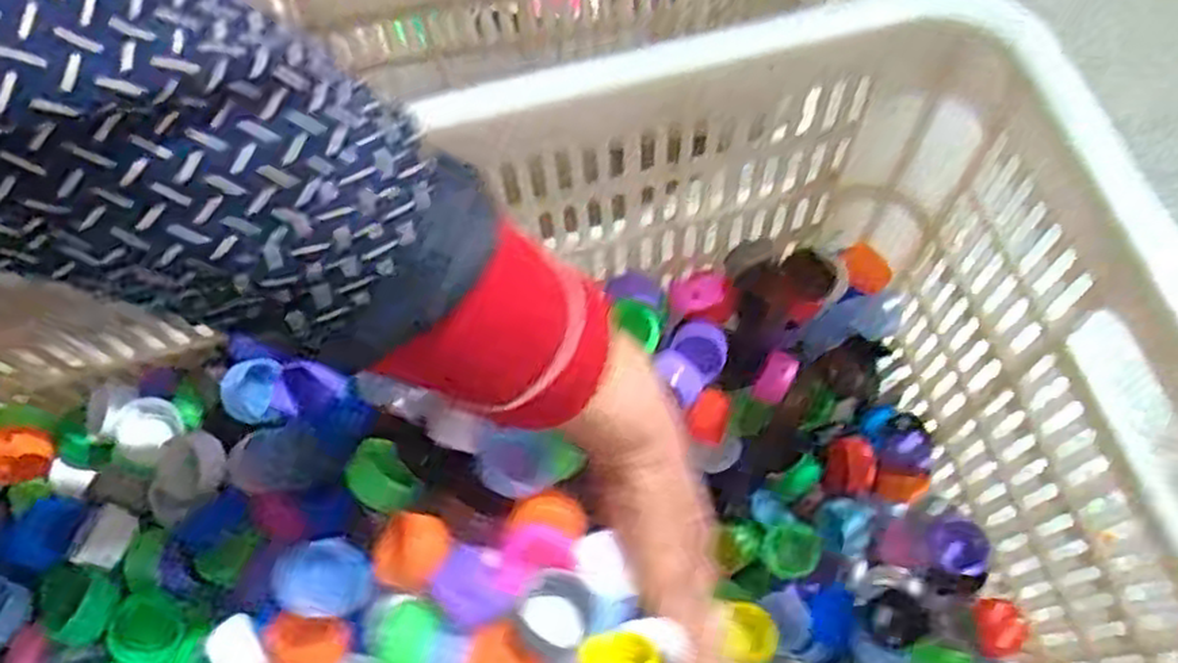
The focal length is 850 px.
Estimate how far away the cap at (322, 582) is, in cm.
37.4
